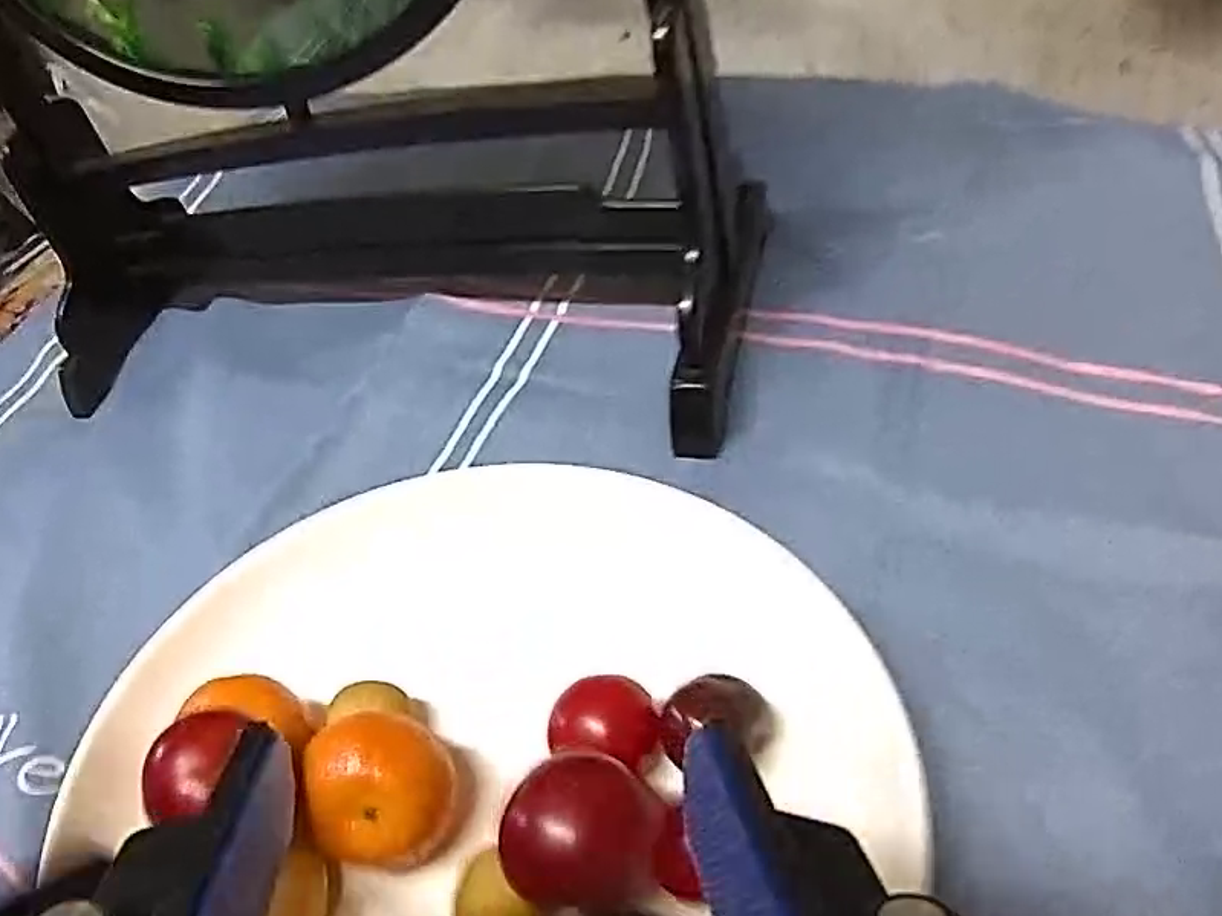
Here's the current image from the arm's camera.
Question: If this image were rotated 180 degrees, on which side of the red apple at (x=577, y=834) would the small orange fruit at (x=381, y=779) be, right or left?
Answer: right

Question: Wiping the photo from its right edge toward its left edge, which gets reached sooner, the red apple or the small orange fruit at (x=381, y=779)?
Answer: the red apple

